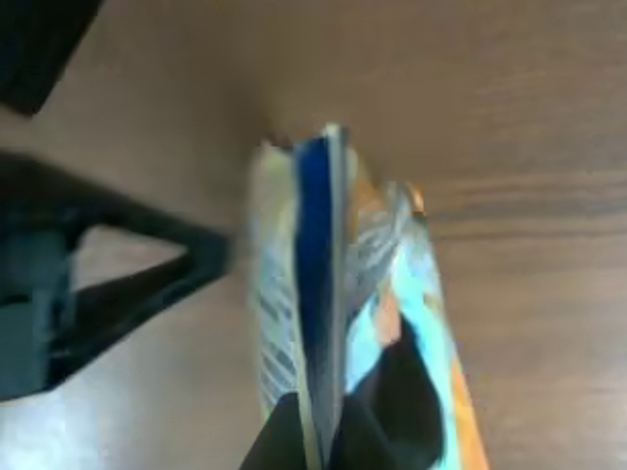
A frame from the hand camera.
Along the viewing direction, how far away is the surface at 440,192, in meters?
approximately 0.295 meters
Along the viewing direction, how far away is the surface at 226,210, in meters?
approximately 0.323 meters
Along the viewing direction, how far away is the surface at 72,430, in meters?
approximately 0.378 meters
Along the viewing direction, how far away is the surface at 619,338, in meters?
approximately 0.291 meters
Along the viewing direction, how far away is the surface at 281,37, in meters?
approximately 0.296 meters
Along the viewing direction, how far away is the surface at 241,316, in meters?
approximately 0.335 meters
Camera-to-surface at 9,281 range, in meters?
approximately 0.181 meters
